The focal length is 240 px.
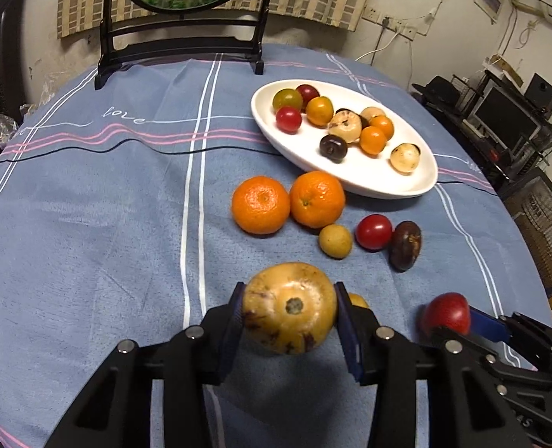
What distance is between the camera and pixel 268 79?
0.400 meters

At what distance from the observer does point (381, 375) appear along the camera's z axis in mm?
58

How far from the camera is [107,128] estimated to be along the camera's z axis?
0.224 meters

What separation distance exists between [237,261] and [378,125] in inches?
10.22

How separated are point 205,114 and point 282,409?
317 millimetres

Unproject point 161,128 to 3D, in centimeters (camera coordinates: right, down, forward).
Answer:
(-14.0, -11.5, 24.8)

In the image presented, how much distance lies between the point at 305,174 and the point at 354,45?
1.189m

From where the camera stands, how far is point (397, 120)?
0.325 m

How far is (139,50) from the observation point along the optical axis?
34.5cm

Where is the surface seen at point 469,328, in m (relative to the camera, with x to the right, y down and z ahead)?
(0.140, 0.077, 0.119)

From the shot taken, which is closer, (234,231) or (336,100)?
(234,231)

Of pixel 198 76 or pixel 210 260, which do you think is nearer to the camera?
pixel 210 260

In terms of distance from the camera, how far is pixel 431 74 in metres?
1.006

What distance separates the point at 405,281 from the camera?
0.596 feet

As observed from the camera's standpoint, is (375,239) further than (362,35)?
No

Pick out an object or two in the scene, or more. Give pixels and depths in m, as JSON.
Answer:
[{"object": "white oval plate", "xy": [413, 181], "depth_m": 0.259}, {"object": "yellow-brown speckled fruit", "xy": [289, 308], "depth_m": 0.097}, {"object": "dark purple fruit", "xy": [405, 245], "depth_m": 0.168}, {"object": "red tomato", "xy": [374, 232], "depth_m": 0.181}]

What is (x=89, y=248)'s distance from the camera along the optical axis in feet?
0.481

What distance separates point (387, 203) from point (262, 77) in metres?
0.346
